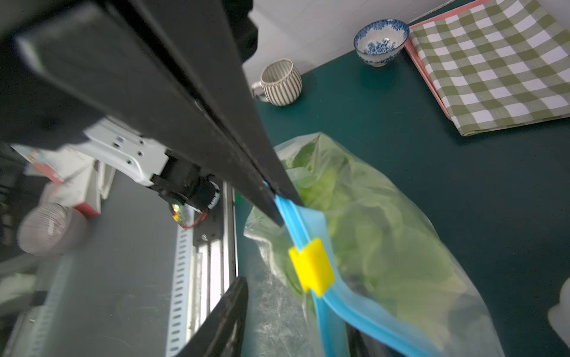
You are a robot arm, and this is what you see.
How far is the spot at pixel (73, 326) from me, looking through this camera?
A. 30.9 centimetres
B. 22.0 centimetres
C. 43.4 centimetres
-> C.
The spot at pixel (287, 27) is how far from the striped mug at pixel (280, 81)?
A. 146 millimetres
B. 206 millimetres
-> A.
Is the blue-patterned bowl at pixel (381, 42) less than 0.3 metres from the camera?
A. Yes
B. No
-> B.
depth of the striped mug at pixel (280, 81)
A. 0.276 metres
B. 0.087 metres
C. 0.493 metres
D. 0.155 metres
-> C.
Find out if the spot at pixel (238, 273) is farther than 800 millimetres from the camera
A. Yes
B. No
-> B.
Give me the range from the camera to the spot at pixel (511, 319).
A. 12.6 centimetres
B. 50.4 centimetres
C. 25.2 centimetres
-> C.
